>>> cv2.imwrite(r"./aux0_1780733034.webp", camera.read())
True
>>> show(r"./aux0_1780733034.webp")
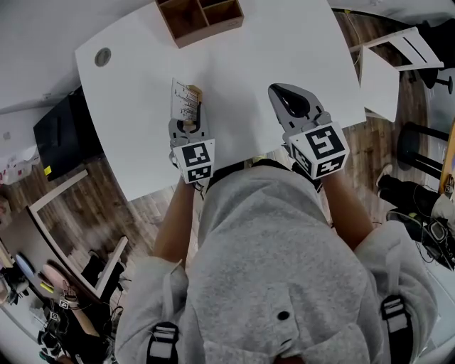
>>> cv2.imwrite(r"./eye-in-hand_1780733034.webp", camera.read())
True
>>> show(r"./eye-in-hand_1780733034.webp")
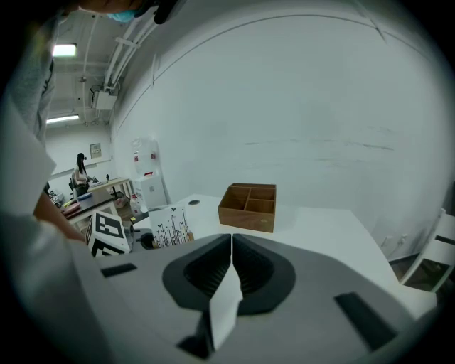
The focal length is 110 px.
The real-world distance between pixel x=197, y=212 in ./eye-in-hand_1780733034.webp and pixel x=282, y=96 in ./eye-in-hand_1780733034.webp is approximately 776 mm.
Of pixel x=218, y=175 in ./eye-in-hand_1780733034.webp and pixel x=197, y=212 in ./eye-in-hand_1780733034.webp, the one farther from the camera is pixel x=218, y=175 in ./eye-in-hand_1780733034.webp.
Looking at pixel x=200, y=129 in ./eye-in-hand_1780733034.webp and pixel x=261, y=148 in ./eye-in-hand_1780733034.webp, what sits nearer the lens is pixel x=261, y=148 in ./eye-in-hand_1780733034.webp.
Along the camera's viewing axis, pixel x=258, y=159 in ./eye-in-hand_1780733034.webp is 652 mm out.
